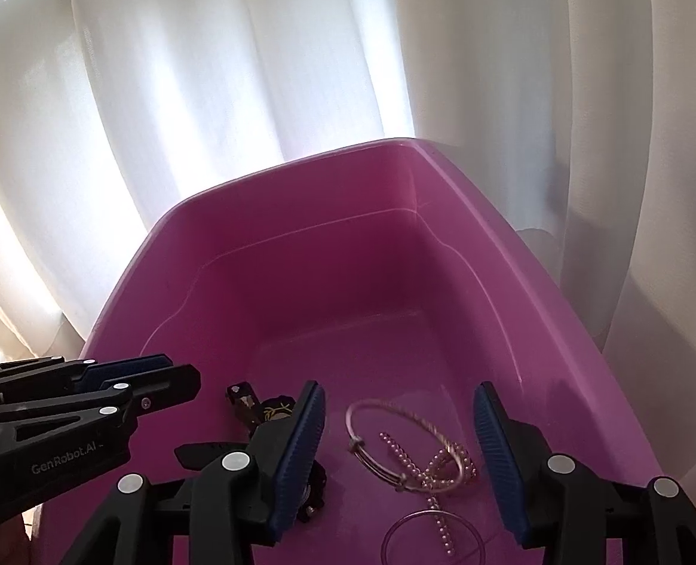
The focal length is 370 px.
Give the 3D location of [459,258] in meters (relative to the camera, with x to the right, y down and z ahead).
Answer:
(0.073, -0.016, 0.235)

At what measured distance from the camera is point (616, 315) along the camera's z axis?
165 millimetres

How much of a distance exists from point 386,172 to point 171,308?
0.700 feet

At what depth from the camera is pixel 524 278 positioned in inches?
5.79

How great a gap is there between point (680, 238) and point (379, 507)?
26.4cm

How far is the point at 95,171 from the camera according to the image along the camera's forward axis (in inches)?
13.44

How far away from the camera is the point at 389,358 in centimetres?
35.2

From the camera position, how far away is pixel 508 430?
0.271 feet

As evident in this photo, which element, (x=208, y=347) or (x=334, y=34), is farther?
(x=208, y=347)

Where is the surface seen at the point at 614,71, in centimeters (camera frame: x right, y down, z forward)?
(12.2, -10.6, 12.1)

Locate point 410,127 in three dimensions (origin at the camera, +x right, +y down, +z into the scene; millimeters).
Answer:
(55, -149, 328)

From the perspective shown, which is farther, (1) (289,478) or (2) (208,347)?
(2) (208,347)

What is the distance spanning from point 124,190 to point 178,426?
11.83 inches

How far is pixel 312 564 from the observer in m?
0.218

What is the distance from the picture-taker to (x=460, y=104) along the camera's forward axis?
0.247 metres

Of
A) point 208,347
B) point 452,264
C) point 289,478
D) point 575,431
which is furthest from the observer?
point 208,347

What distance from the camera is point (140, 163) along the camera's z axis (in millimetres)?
302

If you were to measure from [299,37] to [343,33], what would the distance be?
0.125 feet

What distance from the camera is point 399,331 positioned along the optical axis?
0.374m

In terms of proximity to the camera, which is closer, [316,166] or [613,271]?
[613,271]

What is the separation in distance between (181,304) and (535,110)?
0.338 meters

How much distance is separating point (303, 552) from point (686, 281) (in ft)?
0.990

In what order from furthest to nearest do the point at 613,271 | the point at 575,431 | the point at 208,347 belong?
the point at 208,347 > the point at 613,271 > the point at 575,431
